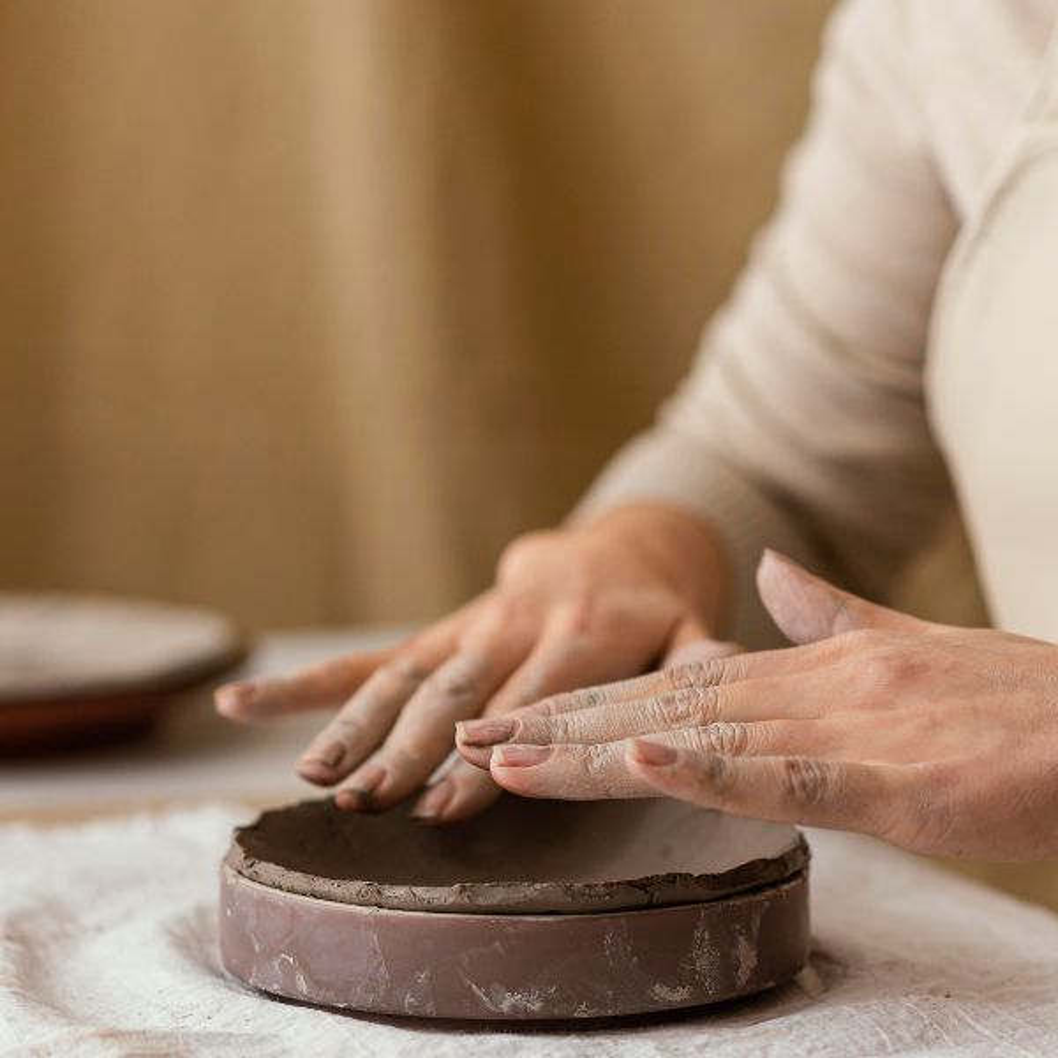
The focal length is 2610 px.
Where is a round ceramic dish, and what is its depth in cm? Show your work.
Location: (517, 908)
Endpoints: (221, 914), (803, 908)
Apparent size = sqrt((803 - 221)**2 + (914 - 908)**2) = 582 px
Actual size ~ 16.5 cm
Depth = focal length * actual size / apparent size = 2610 * 16.5 / 582 = 74.0 cm
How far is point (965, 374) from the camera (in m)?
1.04
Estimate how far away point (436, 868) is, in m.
0.85
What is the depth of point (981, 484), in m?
1.02
